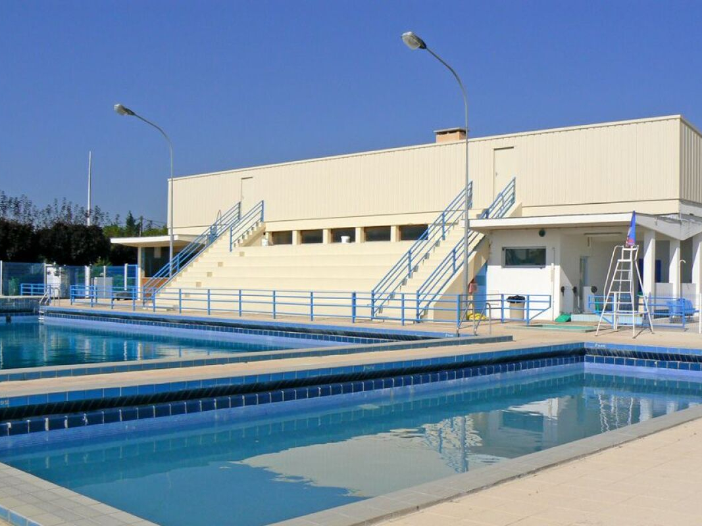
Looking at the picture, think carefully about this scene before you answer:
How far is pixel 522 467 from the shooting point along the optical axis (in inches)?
223

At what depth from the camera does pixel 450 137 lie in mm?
28010

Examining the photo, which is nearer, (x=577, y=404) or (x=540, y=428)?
(x=540, y=428)

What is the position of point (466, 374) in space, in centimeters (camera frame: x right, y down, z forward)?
(181, 175, 1250)

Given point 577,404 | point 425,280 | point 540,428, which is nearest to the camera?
point 540,428

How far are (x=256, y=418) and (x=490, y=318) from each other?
8021mm

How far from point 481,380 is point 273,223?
1950 centimetres

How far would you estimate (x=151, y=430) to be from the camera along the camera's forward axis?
865 cm

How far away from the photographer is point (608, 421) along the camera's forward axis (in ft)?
31.3

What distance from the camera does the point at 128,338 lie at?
21019 mm

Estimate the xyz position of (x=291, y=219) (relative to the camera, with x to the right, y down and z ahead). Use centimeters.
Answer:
(-228, -165, 3049)

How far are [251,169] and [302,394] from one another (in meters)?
23.0

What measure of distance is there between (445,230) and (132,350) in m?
10.6

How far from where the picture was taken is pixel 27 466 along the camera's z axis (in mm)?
7243

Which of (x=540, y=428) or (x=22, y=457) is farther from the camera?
(x=540, y=428)

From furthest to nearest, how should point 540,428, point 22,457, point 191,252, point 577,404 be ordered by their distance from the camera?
1. point 191,252
2. point 577,404
3. point 540,428
4. point 22,457

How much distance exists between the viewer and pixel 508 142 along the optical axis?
78.5 feet

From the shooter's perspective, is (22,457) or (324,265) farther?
(324,265)

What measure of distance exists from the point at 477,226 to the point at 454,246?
1412 mm

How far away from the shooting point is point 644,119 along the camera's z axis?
21.0m

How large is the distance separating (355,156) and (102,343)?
39.7 ft

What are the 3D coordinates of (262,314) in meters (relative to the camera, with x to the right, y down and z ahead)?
(-2.54, 1.49, 23.01)

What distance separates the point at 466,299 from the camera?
19.8 m
